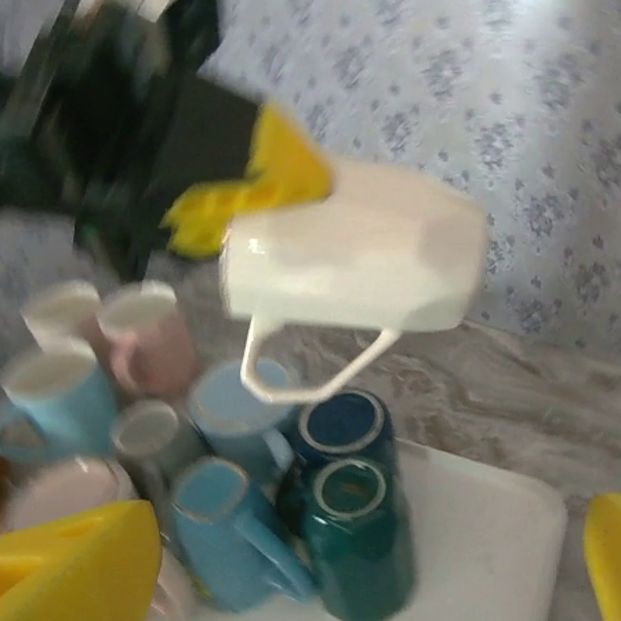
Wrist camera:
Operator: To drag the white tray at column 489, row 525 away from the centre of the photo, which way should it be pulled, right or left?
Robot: right
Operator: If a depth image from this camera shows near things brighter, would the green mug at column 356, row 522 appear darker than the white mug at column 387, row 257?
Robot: yes
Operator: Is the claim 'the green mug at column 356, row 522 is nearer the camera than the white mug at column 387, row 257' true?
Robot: no
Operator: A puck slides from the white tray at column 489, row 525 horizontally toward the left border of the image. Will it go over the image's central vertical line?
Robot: yes
